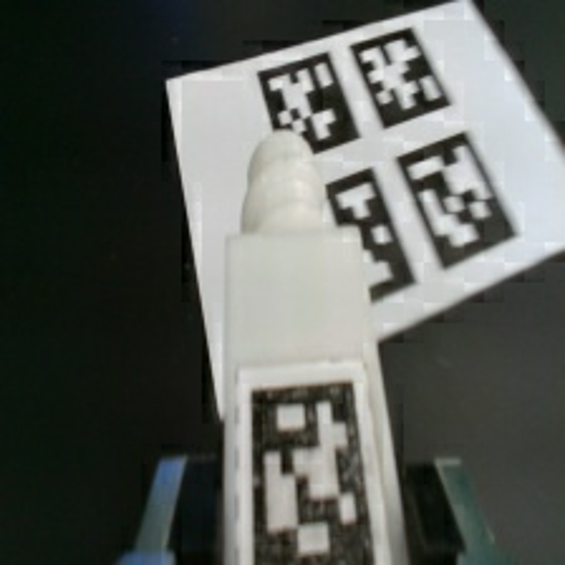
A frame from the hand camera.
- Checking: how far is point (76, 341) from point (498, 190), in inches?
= 8.4
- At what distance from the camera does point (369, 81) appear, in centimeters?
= 24.4
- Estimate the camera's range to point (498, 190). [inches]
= 8.5
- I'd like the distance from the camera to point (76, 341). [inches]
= 6.6
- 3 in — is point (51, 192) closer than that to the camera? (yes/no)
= No.
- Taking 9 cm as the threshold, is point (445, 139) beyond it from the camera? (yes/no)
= Yes.
